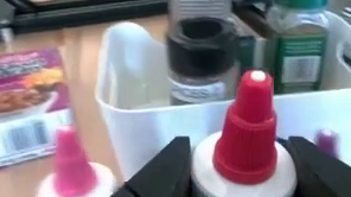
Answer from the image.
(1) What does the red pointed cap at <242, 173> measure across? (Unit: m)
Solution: The red pointed cap at <242, 173> is roughly 0.01 m across.
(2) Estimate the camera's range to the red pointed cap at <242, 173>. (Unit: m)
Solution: Along the camera's viewing axis, the red pointed cap at <242, 173> is 0.09 m out.
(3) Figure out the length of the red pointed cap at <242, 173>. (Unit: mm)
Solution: The longest side of the red pointed cap at <242, 173> is approximately 25 mm.
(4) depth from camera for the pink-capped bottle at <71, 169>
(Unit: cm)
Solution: The estimated depth of the pink-capped bottle at <71, 169> from the camera is 13 cm.
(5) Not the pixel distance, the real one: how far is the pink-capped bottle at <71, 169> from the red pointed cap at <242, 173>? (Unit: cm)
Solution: The 3D distance between the pink-capped bottle at <71, 169> and the red pointed cap at <242, 173> comes to 7 cm.
